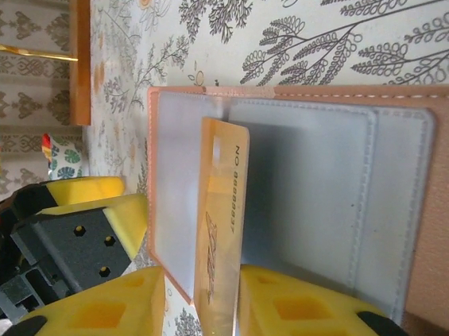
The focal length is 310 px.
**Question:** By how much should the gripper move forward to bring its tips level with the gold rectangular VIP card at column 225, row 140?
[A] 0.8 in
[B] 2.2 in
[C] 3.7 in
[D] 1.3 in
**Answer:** [A] 0.8 in

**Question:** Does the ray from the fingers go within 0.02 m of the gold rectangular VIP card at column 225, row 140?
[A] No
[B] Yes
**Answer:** [A] No

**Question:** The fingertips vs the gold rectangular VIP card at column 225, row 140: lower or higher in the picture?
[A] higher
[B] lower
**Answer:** [B] lower

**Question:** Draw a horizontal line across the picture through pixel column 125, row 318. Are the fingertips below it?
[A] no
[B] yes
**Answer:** [A] no

